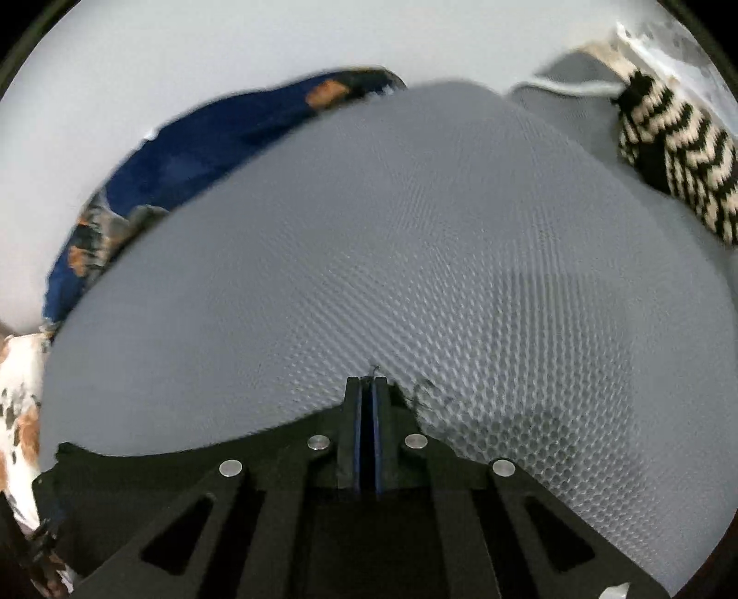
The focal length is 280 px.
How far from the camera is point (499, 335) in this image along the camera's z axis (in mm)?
148

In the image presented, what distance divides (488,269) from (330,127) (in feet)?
0.887

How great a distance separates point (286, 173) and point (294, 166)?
1.2cm

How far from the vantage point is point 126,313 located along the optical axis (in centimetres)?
28.3

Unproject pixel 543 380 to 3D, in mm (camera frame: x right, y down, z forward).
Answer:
(95, 36, 130)

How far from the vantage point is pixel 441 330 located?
0.524 ft

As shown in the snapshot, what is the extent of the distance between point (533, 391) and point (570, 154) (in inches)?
8.94

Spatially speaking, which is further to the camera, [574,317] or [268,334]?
[268,334]

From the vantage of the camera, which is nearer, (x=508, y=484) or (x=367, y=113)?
(x=508, y=484)

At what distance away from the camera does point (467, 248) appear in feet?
0.580

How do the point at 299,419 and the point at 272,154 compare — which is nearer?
the point at 299,419

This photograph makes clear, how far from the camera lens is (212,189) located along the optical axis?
0.324 metres

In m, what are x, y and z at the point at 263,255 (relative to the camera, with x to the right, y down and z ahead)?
(-0.089, -0.050, 0.229)

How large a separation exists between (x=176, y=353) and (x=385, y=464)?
228mm

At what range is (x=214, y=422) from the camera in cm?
17.7

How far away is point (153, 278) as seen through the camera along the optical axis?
285 millimetres

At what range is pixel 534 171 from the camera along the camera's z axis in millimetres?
188
